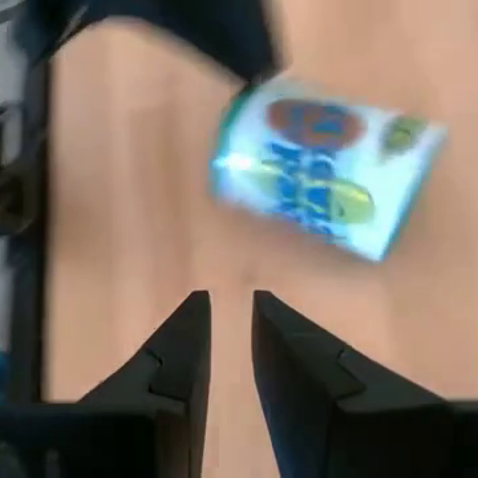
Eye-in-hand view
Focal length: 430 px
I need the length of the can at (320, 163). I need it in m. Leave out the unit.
0.083

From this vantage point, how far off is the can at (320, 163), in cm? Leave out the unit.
16.8

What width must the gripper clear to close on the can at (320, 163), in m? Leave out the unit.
0.053

